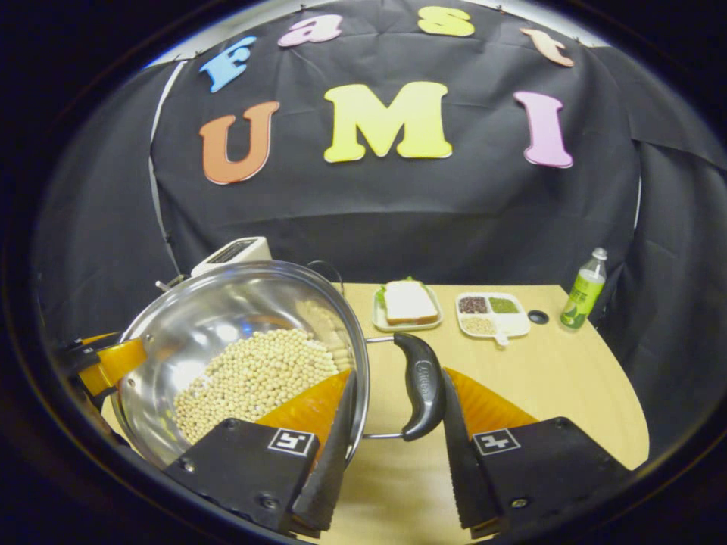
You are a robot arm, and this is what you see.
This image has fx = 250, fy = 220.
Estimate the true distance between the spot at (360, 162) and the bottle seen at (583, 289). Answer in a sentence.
The direct distance between the spot at (360, 162) and the bottle seen at (583, 289) works out to 67.2 cm.

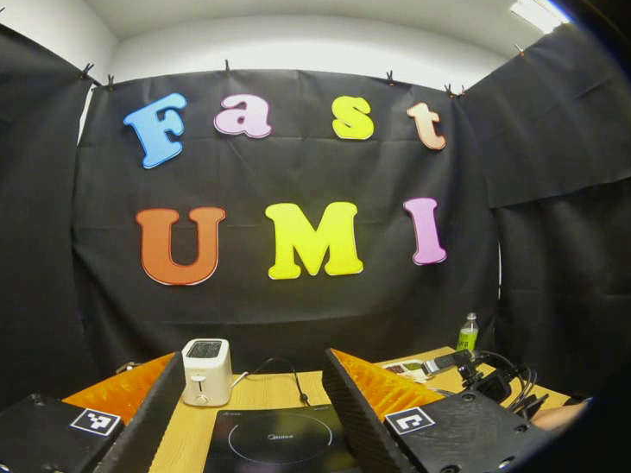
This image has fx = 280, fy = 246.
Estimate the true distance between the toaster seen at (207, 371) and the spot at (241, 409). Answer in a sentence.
The direct distance between the toaster seen at (207, 371) and the spot at (241, 409) works out to 15.6 cm.

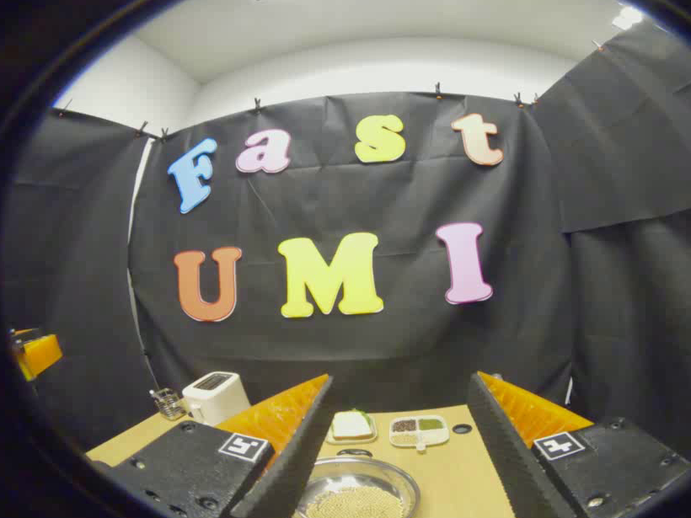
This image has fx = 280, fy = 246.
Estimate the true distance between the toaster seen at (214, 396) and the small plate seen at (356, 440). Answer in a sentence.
The direct distance between the toaster seen at (214, 396) and the small plate seen at (356, 440) works out to 41.2 cm.

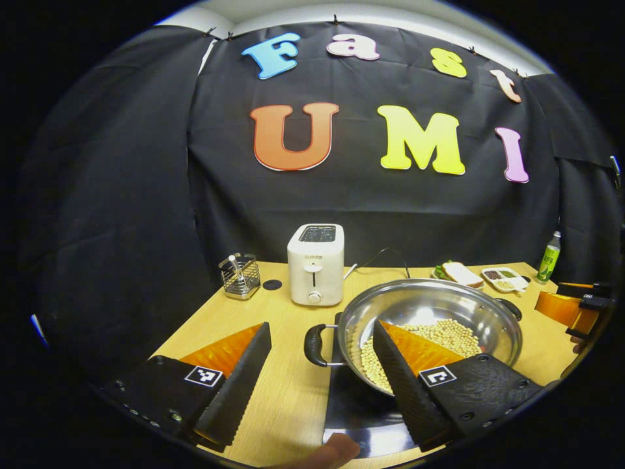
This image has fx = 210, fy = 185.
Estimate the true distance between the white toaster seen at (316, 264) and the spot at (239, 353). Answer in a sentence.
The direct distance between the white toaster seen at (316, 264) and the spot at (239, 353) works out to 30.8 cm.

